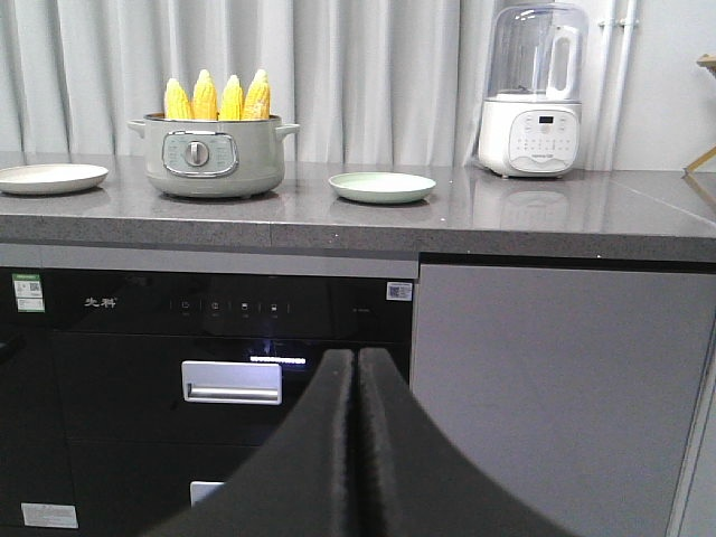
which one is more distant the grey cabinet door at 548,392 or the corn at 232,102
The corn

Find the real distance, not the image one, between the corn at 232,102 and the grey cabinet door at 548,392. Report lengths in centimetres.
About 76.2 cm

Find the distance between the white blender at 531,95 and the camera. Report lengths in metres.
About 1.212 m

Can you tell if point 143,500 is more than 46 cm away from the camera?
Yes

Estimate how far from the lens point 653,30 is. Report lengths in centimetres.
About 130.3 cm

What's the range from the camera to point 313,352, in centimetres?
About 89.9 cm

